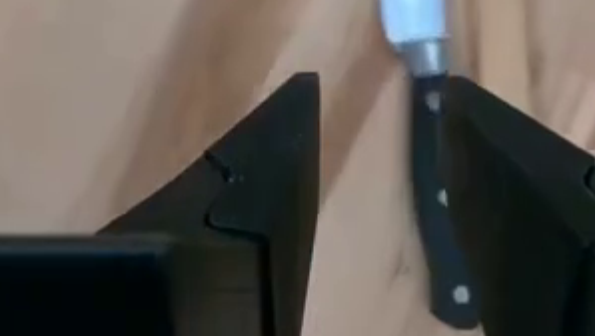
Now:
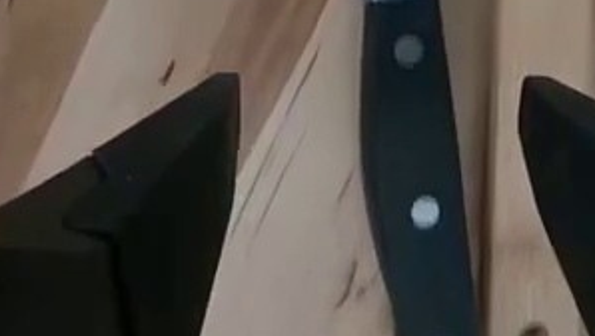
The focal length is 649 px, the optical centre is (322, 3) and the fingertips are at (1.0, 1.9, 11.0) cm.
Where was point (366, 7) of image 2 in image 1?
[409, 79]
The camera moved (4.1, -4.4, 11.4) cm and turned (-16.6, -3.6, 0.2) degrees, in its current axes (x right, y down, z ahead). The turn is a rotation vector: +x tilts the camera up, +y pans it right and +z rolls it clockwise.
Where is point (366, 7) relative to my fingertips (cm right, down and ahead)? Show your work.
Same point in image 1: (409, 79)
Lens distortion: small
With the camera's turn undone = (409, 79) rotated by (16.6, 3.6, -0.2) degrees = (452, -111)
Disparity in y = -111 − 7 = -118 px
Pixels from centre = -111 − 3 = -114 px
Depth = (focal length × move down − pixels from centre × move ahead) / disparity = (649 × (-4.4) − (-114) × 11.4) / (-118) = (-2855.6 − (-1299.6)) / (-118) = -1556 / (-118) = 13.2 cm
Right of the camera = (x − centre x) × depth / focal length = (366 − 322) × 13.2 / 649 = 0.9 cm
Down from the camera = (y − centre y) × depth / focal length = (7 − 3) × 13.2 / 649 = 0.1 cm
Offset = (right, down, depth) − fingertips = (0.9, 0.1, 13.2) − (1.0, 1.9, 11.0) = (-0.1, -1.8, 2.2) cm
Is that point where the fingertips would close? no
